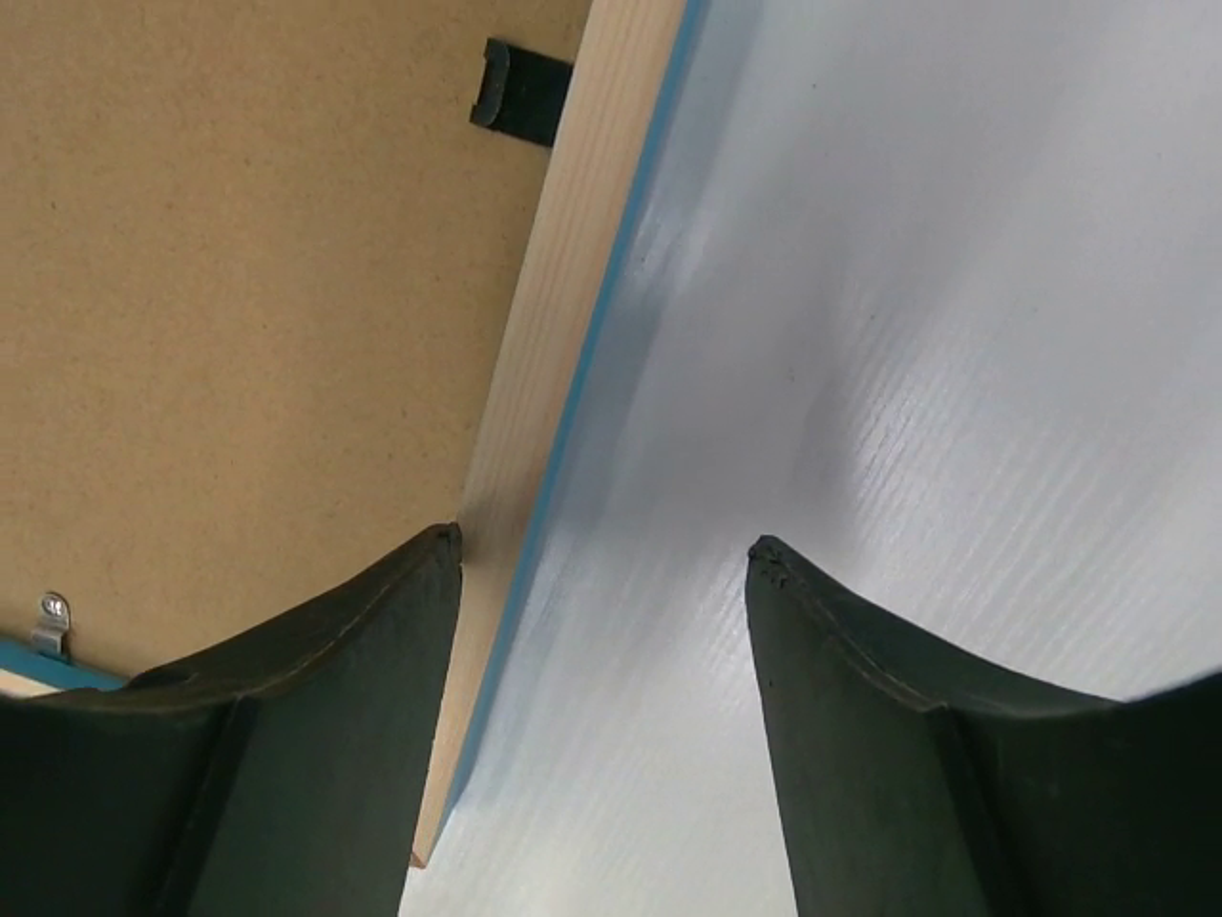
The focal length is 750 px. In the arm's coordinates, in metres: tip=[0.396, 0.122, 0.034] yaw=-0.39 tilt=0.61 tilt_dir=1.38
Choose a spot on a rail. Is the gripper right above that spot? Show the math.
Rail: pixel (573, 249)
Going straight down, the gripper lands at: (612, 515)
Offset right in the image ≈ -0.005 m
Offset up in the image ≈ 0.057 m
Image right, in the arm's axes = (cos(yaw), sin(yaw)) = (cos(-0.39), sin(-0.39)) = (0.925, -0.380)
Image up, in the arm's axes = (-sin(yaw), cos(yaw)) = (0.380, 0.925)
Move = offset right × image right + offset up × image up = -0.005 × (0.925, -0.380) + 0.057 × (0.380, 0.925) = (0.017, 0.055) m
New position = tip + move = (0.396, 0.122) + (0.017, 0.055) = (0.413, 0.177) m
Distance to move = √(0.017² + 0.055²) = 0.058 m
Lined up (within 0.02 m)? 0.058 ≥ 0.02, so no
